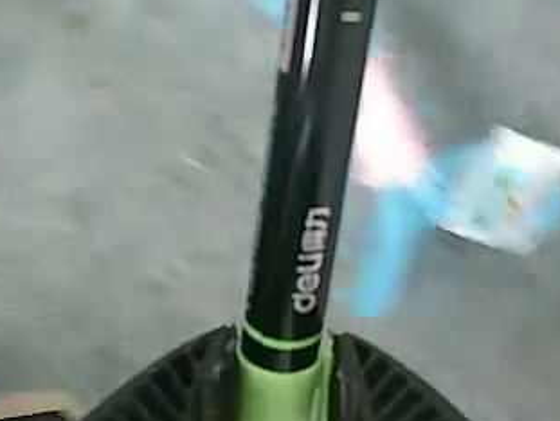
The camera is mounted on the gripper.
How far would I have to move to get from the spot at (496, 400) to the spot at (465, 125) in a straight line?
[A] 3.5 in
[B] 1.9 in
[A]
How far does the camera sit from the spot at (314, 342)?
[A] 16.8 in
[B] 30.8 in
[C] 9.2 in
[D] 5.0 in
[D]
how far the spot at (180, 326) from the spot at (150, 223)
1.3 in
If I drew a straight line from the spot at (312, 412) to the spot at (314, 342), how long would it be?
0.6 in
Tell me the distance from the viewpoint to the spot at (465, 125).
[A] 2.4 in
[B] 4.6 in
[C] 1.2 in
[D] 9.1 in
[D]
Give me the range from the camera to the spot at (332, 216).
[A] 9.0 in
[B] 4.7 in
[B]
